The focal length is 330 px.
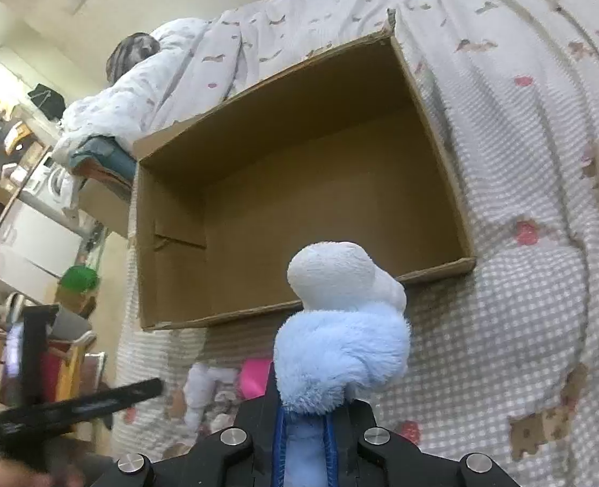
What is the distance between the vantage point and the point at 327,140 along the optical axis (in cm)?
34.3

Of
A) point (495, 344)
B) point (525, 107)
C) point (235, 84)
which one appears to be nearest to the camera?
point (495, 344)

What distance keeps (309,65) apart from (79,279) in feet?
7.262

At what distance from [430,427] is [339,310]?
149 millimetres

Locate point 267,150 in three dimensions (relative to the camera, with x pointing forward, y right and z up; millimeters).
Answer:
(361, -36, 105)

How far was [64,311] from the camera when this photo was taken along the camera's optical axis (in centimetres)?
153.5

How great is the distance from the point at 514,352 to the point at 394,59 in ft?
0.791

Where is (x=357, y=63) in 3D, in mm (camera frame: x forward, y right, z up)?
(245, 47, 152)

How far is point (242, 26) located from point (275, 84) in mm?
938

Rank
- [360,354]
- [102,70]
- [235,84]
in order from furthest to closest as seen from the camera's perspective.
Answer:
[102,70] → [235,84] → [360,354]

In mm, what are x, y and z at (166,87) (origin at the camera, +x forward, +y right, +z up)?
(813, -372, 453)

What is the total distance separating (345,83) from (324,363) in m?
0.256

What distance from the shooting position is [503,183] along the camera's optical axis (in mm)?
259

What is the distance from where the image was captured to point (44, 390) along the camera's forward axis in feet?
0.568

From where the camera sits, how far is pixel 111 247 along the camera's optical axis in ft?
6.829

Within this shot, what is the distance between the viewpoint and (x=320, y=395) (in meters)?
0.083

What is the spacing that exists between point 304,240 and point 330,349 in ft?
0.795

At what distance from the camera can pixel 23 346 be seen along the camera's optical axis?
173mm

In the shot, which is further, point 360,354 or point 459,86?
point 459,86

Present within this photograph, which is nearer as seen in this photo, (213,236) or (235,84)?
(213,236)

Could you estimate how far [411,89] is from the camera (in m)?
0.210

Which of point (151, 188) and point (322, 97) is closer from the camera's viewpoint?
point (322, 97)

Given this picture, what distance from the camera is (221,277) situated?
0.372m
